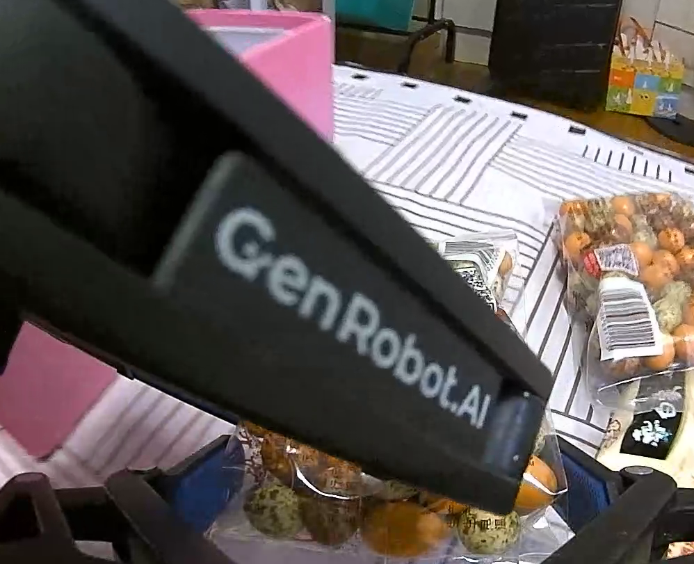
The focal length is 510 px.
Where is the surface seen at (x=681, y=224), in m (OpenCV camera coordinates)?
(0.191, -0.037, 0.253)

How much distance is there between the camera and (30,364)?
180 millimetres

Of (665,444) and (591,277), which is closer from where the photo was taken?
(665,444)

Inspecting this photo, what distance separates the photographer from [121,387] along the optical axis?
23.6 centimetres

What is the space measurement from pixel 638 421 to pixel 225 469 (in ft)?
0.543

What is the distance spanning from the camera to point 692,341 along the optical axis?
190mm

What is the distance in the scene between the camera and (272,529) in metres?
0.113

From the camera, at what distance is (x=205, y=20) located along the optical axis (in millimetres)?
358

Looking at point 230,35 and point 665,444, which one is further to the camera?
point 230,35

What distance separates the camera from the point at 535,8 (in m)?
1.271

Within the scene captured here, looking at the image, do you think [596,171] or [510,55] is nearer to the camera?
[596,171]

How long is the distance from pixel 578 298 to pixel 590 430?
2.93 inches

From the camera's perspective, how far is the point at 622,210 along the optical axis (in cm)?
27.1

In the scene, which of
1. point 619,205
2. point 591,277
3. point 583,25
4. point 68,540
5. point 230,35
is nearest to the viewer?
point 68,540

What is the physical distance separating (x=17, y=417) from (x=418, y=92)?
43.4 centimetres

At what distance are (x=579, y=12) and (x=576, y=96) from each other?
0.915 ft

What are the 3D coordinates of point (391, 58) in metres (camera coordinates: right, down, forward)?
(0.121, -0.672, 1.448)

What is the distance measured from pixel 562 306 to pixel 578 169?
165 mm

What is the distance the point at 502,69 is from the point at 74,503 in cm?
162.8

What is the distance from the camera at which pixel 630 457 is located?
0.571ft

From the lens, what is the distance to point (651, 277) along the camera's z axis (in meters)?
0.227

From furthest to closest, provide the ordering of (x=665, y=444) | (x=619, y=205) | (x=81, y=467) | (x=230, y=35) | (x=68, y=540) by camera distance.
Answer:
(x=230, y=35)
(x=619, y=205)
(x=81, y=467)
(x=665, y=444)
(x=68, y=540)

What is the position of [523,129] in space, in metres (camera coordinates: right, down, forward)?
(0.152, -0.136, 0.423)
